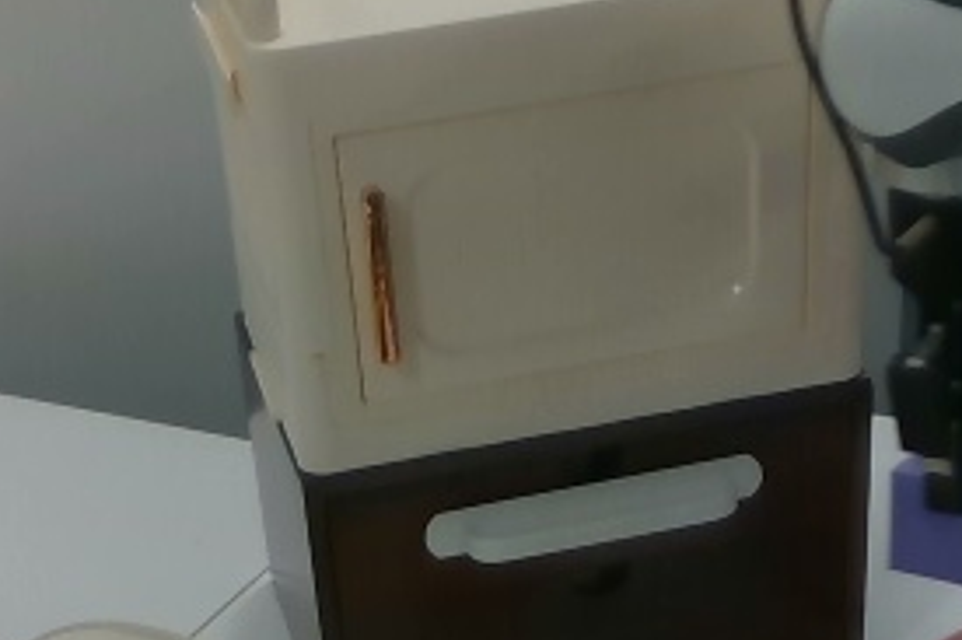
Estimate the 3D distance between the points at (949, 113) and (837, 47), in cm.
6.0
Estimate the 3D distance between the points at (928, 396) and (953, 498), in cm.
7.6
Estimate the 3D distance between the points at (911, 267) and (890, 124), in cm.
17.8
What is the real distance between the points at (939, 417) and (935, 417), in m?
0.002
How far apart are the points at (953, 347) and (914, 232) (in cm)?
6.2
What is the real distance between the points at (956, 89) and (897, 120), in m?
0.036
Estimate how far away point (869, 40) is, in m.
0.891
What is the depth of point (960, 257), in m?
1.054
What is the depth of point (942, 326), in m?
1.077
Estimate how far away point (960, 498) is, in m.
1.128
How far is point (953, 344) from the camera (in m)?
1.076
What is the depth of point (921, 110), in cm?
88.9
